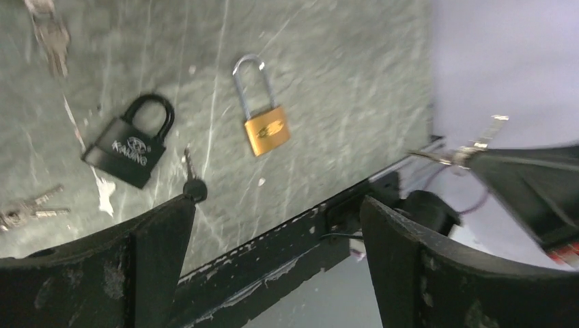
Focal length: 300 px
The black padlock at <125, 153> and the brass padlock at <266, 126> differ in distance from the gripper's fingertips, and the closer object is the black padlock.
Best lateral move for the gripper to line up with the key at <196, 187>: left.
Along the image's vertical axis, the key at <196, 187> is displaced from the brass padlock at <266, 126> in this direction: down.
